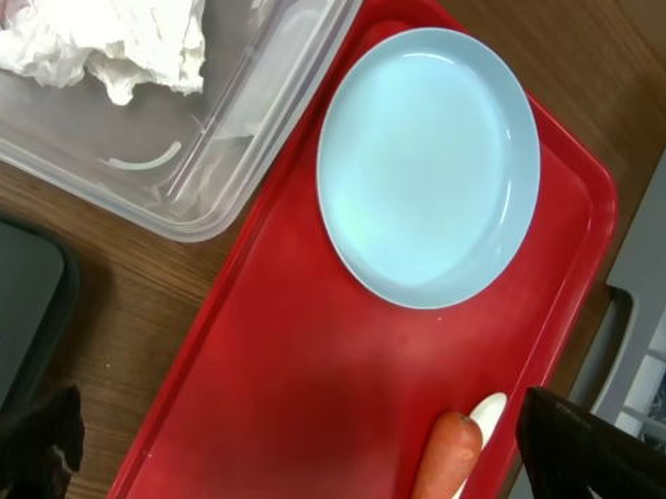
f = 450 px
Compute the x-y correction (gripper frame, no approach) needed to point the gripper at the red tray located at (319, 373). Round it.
right: 1 centimetre / down: 14 centimetres

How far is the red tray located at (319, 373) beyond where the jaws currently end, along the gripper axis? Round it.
17 centimetres

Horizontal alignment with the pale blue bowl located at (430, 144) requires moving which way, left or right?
right

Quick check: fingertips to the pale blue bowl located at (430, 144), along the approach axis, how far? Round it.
25 centimetres

